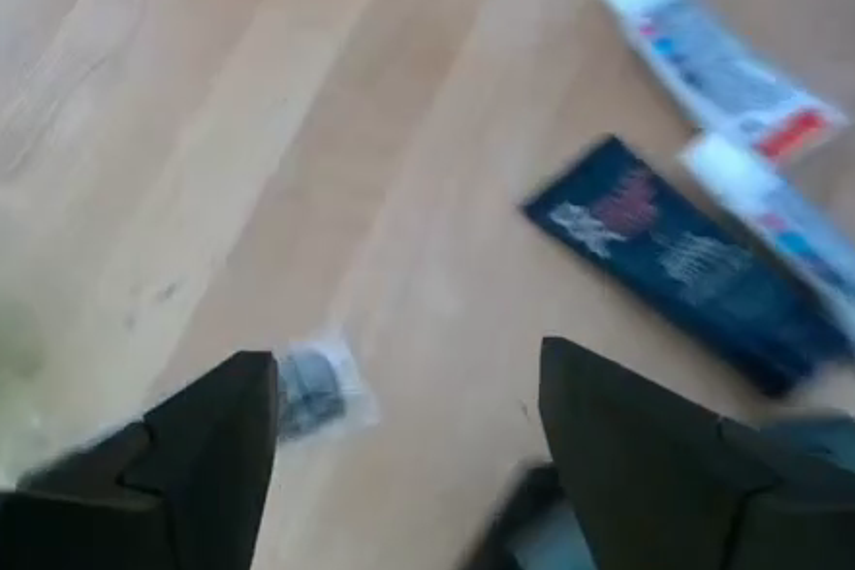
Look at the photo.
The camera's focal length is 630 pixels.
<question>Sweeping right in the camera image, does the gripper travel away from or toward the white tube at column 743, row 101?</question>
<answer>Toward.</answer>
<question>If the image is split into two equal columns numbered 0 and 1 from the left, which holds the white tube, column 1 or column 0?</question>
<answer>Column 1.</answer>
